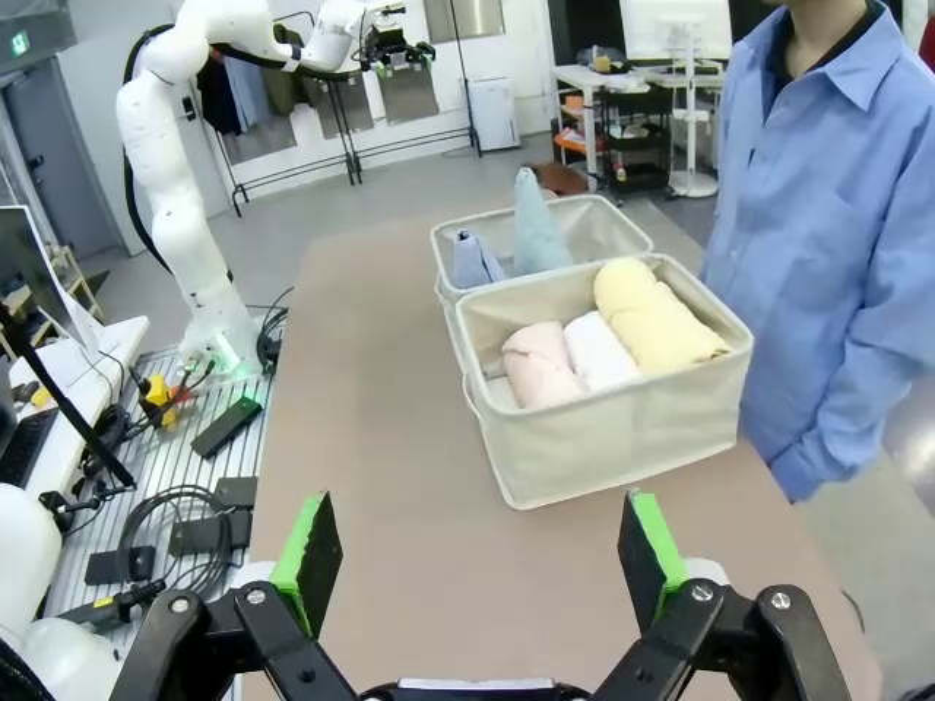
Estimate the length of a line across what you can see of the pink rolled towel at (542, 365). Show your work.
Real size: about 7.9 cm
Endpoints: (508, 377), (569, 357)
Size in the image = sqrt((569 - 508)^2 + (377 - 357)^2) = 64 px
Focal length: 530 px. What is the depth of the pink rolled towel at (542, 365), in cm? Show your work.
Distance = focal length * real size / size in the image = 530 * 7.9 / 64 = 65.4 cm
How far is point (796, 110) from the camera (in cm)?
48.3
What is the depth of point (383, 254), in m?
1.05
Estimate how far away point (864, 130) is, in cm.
41.2
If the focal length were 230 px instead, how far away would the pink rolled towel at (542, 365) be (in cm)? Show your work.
Distance = focal length * real size / size in the image = 230 * 7.9 / 64 = 28.4 cm
